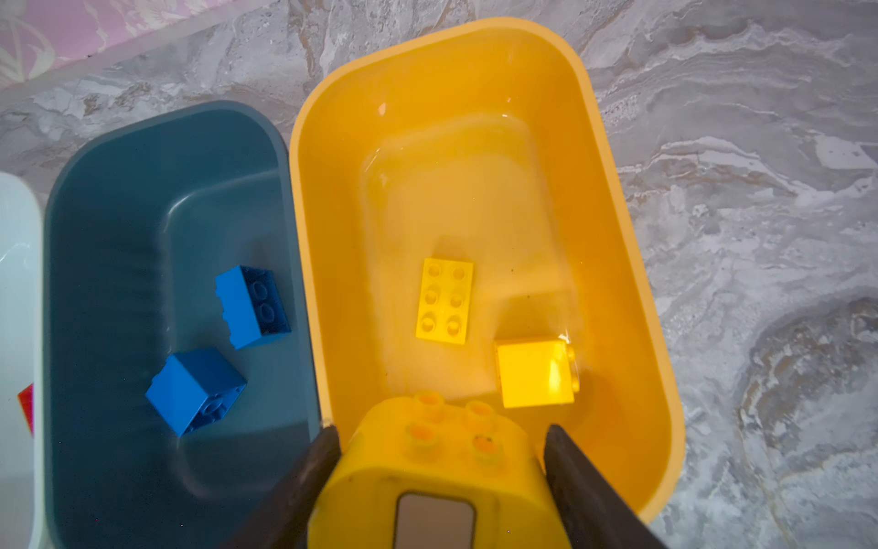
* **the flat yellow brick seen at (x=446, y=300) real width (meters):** 0.03
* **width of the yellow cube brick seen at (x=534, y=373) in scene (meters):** 0.04
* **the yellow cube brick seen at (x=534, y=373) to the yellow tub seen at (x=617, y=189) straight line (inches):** 4
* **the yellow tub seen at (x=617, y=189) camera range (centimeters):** 15
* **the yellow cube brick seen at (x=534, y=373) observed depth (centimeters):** 17
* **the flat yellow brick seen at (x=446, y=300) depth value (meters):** 0.19
